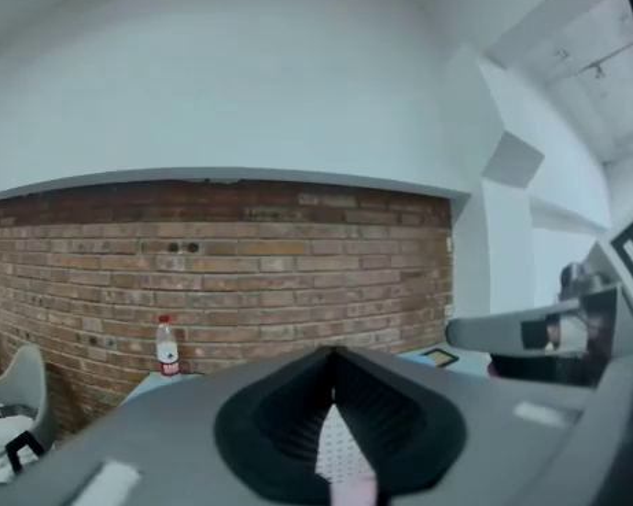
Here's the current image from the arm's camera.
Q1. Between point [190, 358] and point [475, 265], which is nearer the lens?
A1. point [190, 358]

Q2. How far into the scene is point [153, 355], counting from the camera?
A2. 59.2 cm

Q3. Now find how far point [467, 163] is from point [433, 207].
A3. 25.2 cm

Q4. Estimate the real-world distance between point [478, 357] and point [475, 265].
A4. 38.0 cm

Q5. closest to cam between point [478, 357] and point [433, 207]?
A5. point [478, 357]

